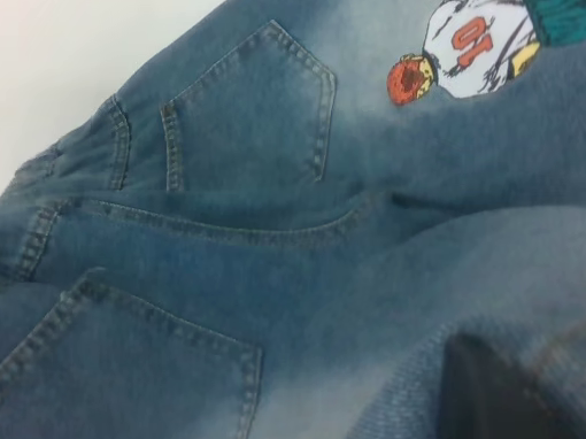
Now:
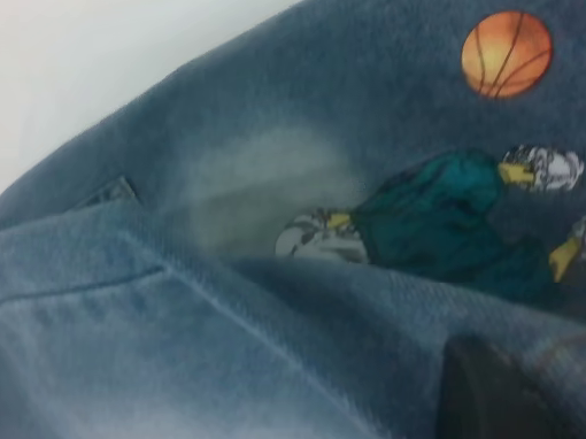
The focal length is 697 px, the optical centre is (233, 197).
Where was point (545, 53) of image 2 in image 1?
out of view
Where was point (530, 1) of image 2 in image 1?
out of view
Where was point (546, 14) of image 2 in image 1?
out of view
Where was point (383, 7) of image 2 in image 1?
out of view
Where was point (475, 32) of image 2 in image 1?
out of view
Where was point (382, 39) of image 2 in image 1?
out of view
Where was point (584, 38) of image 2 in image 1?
out of view
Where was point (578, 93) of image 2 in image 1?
out of view
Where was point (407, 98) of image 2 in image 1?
out of view
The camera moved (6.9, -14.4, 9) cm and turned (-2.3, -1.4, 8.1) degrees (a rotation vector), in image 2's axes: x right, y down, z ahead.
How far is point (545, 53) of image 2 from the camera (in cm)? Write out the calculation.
In image 1: out of view, so can't triangulate
Depth ≈ 21.3 cm
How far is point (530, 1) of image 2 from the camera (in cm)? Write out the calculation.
In image 1: out of view, so can't triangulate
Depth ≈ 21.7 cm
